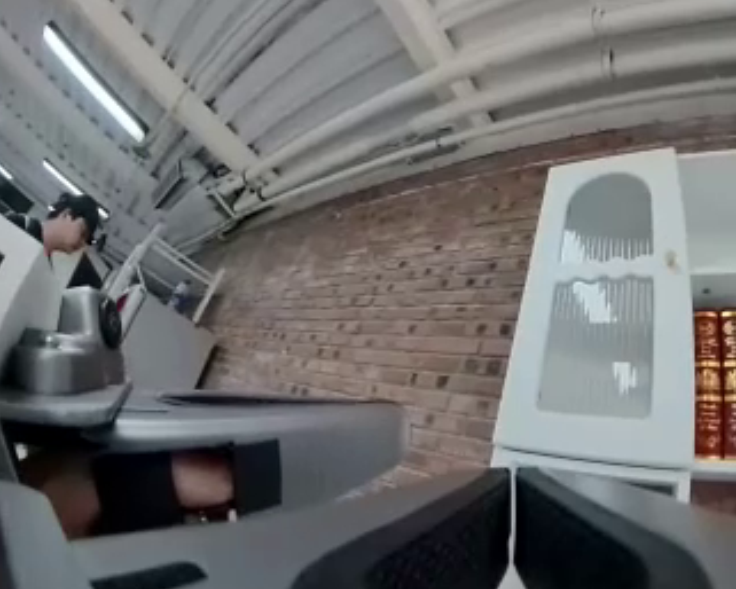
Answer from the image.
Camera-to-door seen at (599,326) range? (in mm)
Maybe 466 mm.
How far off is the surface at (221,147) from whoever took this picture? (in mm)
Maybe 2972 mm.
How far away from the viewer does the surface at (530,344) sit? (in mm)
Its depth is about 533 mm.
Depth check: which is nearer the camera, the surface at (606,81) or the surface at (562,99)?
The surface at (606,81) is closest.
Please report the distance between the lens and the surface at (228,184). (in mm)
Looks like 2916 mm.
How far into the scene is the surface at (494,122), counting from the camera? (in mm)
Somewhere near 1378 mm.
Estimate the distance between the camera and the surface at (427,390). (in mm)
It's roughly 1043 mm from the lens.
